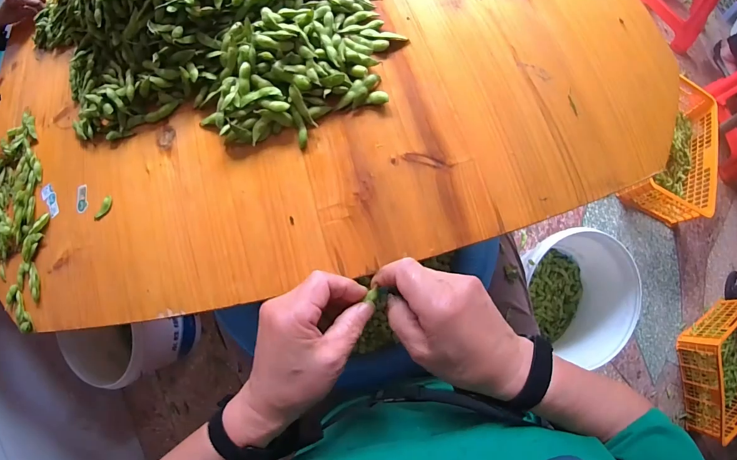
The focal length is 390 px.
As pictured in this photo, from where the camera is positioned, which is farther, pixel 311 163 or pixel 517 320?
pixel 517 320

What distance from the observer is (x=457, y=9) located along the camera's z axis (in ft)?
1.221

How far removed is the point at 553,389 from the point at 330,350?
0.177 m

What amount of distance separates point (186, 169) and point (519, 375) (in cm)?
36.4

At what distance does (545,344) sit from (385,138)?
9.33 inches

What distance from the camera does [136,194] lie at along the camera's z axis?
0.367 metres

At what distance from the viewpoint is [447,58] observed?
0.364m

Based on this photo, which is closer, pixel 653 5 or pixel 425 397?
pixel 425 397

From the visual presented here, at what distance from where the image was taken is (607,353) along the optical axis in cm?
75.8

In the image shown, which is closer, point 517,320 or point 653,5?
point 517,320

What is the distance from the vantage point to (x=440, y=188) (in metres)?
0.346

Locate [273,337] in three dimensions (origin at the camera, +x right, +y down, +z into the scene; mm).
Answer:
(-64, 76, 254)

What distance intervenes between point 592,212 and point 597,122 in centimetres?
92.6

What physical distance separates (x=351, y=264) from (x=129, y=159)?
27.9cm

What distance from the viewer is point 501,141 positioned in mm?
347

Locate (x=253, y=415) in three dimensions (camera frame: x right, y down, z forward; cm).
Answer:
(-8.3, 14.3, 25.9)

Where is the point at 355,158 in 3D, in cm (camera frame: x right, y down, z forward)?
(-1.2, -6.6, 35.6)

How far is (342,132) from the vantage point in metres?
0.360

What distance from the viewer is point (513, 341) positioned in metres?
0.272

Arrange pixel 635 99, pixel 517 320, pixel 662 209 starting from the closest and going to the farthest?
pixel 635 99 → pixel 517 320 → pixel 662 209

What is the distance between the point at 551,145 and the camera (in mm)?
344

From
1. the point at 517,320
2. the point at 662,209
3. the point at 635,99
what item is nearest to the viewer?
the point at 635,99

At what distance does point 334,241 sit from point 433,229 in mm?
89
